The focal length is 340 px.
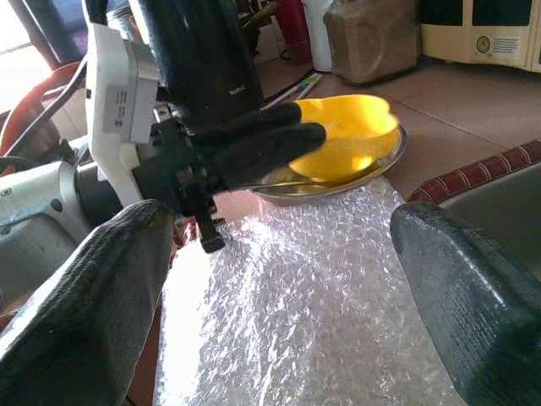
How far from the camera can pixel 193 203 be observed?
207 millimetres

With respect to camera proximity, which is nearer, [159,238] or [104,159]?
[159,238]

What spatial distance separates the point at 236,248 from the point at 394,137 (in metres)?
0.156

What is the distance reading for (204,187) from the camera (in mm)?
207

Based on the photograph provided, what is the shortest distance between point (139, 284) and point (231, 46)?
0.483m

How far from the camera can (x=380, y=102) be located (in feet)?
1.012

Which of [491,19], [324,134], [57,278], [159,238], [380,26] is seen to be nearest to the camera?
[57,278]

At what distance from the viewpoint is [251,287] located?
0.218m

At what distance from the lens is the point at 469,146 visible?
0.311m

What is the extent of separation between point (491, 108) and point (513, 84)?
64mm

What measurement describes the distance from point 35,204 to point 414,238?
0.175 metres

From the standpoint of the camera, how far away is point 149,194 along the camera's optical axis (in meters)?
0.186

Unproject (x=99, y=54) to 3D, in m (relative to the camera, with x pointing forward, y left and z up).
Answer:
(0.141, 0.073, 0.061)

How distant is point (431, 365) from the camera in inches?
5.53

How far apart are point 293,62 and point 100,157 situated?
0.671 metres

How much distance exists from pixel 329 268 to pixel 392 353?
6.5 cm

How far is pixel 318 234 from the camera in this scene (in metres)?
0.232

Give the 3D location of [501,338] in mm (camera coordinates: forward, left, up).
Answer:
(54, -38, -23)

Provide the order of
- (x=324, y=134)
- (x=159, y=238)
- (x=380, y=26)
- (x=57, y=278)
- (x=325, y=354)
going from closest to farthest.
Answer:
1. (x=57, y=278)
2. (x=159, y=238)
3. (x=325, y=354)
4. (x=324, y=134)
5. (x=380, y=26)

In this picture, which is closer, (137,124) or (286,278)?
(137,124)

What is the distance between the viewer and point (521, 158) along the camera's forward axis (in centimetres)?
28.3

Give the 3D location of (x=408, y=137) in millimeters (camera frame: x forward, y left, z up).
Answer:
(355, -148, 65)

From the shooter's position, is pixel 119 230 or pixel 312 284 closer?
pixel 119 230
